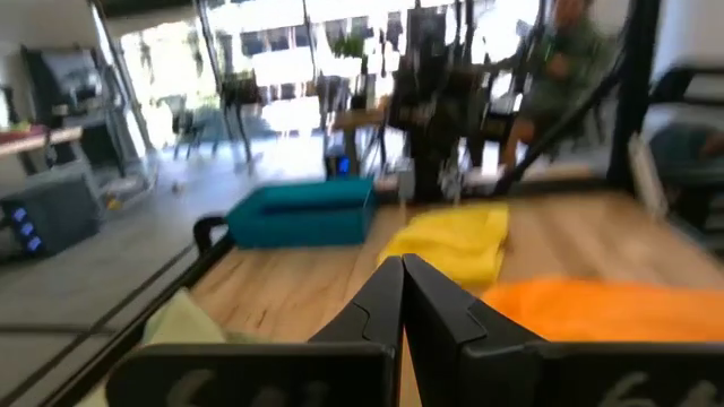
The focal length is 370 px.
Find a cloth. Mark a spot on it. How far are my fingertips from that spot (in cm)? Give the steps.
Where the fingertips would meet: pixel (399, 271), depth ≈ 11.0 cm
Cloth: pixel (454, 236), depth ≈ 54.8 cm
Ahead = object depth - fingertip depth = 54.8 - 11.0 = 43.8 cm
Right of the fingertips ≈ 12.3 cm
Down from the fingertips ≈ 2.5 cm
Total distance = sqrt(ahead^2 + right^2 + down^2) = sqrt(43.8^2 + 12.3^2 + 2.5^2) = 45.6 cm
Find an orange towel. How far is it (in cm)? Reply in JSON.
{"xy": [571, 310], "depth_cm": 40.1}
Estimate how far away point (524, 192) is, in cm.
73.4
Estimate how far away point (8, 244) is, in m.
2.82
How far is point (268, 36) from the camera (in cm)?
388.5
